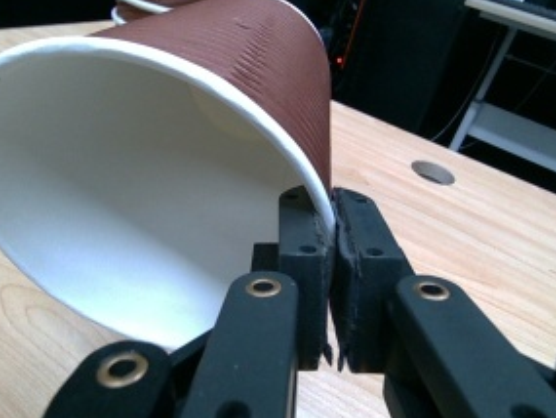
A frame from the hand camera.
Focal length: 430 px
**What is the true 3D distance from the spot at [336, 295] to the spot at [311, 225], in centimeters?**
Looks like 1.6 cm.

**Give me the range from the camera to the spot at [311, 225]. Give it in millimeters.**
The spot at [311, 225] sits about 89 mm away.

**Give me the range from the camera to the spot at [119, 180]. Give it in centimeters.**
That's 16.5 cm.

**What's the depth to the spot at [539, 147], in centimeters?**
Maybe 165.7 cm.

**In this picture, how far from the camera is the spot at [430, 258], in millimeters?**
Around 334 mm.

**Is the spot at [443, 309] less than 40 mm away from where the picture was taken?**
no

